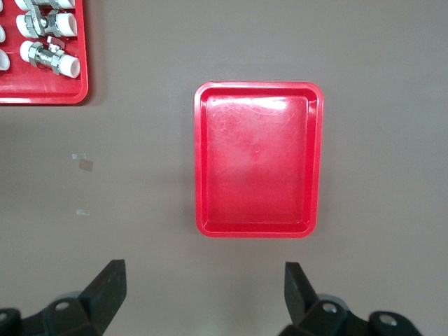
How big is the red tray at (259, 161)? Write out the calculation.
Physical size ≈ 32.9 cm
Edge pixels: (258, 82), (258, 237)
Size in the image = 237 − 82 = 155 px
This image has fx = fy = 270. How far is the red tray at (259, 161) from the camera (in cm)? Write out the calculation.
Distance = focal length × physical size / size in the image = 270 × 32.9 / 155 = 57.3 cm
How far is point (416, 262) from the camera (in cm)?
63.2
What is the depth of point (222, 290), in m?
0.652
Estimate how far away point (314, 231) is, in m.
0.623
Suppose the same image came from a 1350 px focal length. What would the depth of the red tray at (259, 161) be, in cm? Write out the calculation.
Distance = focal length × physical size / size in the image = 1350 × 32.9 / 155 = 286.5 cm
